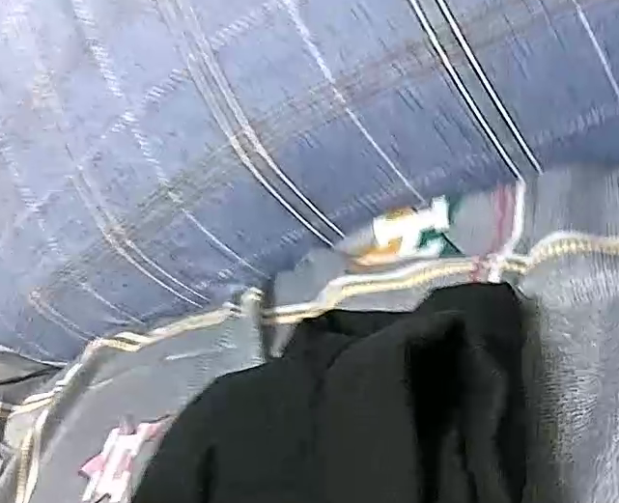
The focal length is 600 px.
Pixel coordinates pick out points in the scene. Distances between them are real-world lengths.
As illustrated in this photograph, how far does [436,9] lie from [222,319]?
271 millimetres

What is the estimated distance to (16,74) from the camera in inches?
19.10

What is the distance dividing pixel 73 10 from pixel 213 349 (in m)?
0.304

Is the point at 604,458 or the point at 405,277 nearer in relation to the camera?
the point at 604,458

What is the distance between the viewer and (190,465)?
9.16 inches

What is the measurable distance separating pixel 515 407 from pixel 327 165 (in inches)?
10.24

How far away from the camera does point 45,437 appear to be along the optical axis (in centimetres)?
48.6

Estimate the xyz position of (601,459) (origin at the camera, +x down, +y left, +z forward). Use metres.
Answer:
(0.072, -0.102, 0.182)

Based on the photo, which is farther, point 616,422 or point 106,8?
point 106,8

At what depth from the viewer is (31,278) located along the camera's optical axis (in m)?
0.575

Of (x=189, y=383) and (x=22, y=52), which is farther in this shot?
(x=22, y=52)

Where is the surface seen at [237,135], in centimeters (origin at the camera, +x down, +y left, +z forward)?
(-8.5, 5.5, 42.8)

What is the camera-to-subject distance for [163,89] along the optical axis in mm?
435

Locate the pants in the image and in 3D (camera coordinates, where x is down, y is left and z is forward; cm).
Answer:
(374,502), at (7.7, -1.8, 17.1)

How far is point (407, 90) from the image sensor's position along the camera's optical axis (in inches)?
14.54

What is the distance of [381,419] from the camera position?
180 mm

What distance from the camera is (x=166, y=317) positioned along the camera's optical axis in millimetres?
547

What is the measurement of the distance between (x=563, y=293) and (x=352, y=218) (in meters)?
0.203
